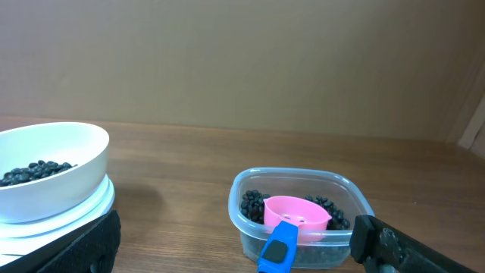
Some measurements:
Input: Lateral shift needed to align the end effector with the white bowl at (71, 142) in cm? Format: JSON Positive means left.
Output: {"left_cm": 26.1}
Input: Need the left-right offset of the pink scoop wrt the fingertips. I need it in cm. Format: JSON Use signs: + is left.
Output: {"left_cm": -6.6}
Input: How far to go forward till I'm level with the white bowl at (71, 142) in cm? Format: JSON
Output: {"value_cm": 26.3}
